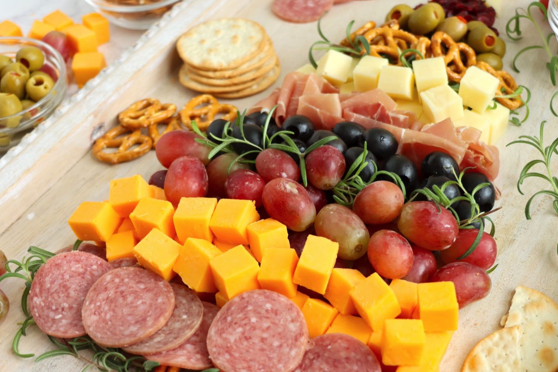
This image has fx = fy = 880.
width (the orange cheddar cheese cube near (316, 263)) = 1.5 centimeters
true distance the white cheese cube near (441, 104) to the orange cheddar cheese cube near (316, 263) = 13.3 centimeters
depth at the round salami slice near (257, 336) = 37.9 centimeters
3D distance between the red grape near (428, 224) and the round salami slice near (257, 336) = 9.3 centimeters
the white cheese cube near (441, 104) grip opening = 2.1 centimeters
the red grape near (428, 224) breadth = 2.0 centimeters
